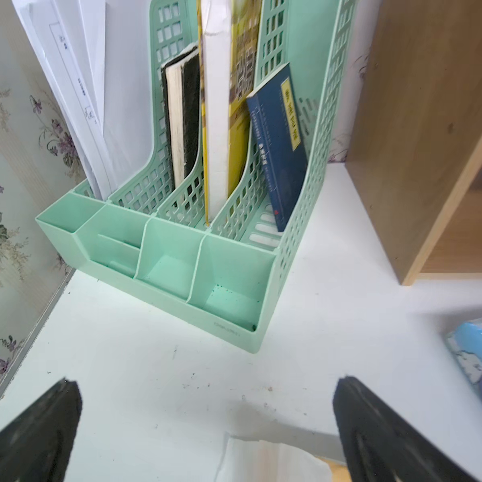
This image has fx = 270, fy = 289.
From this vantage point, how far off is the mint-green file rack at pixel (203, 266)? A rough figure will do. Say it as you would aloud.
Thirty-one centimetres

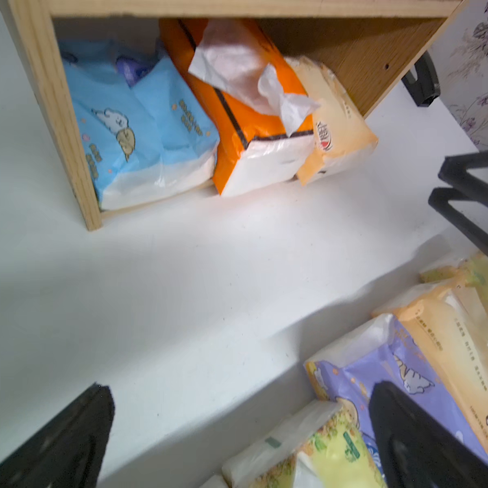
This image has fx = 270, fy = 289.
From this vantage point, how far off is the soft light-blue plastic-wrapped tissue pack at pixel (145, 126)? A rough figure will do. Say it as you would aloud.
Twenty centimetres

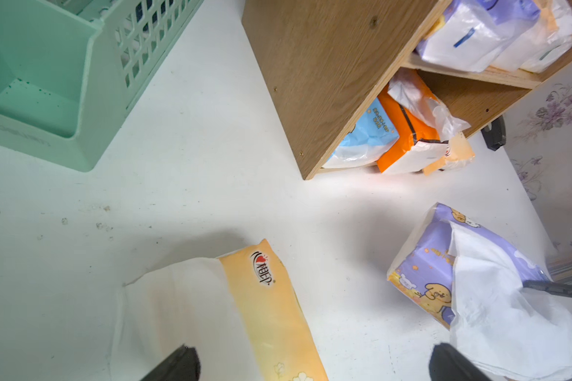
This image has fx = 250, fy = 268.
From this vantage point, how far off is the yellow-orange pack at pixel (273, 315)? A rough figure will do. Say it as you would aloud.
Nineteen centimetres

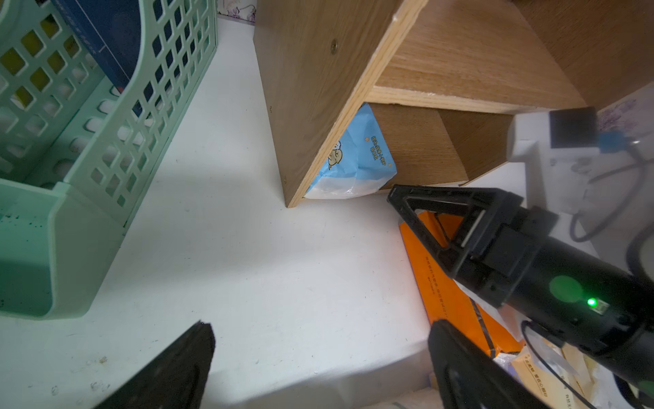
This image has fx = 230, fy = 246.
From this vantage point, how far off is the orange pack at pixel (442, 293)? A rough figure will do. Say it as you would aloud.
Twenty-six centimetres

